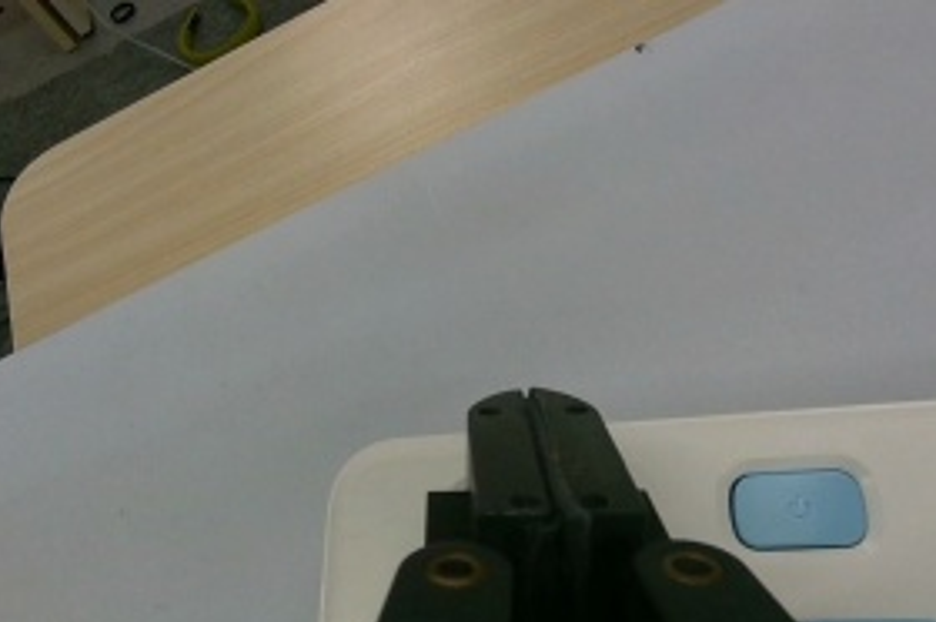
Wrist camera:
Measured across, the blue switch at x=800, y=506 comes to 1.1 cm.
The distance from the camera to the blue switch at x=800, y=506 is 10.5 cm.
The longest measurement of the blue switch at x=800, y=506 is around 1.8 cm.
